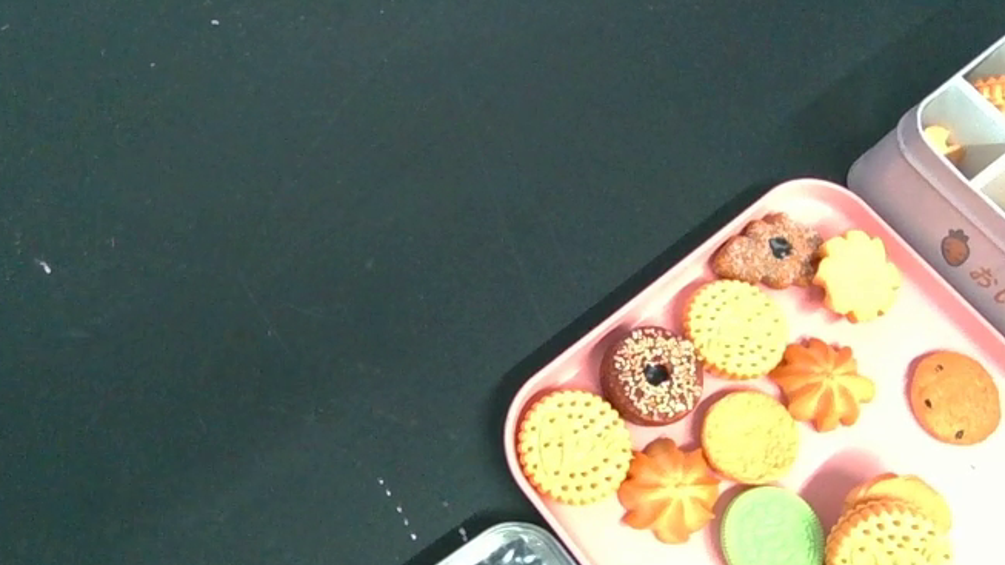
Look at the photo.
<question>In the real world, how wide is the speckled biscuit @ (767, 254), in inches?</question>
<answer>1.7 inches</answer>
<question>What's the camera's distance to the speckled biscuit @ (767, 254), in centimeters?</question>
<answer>31.6 centimeters</answer>
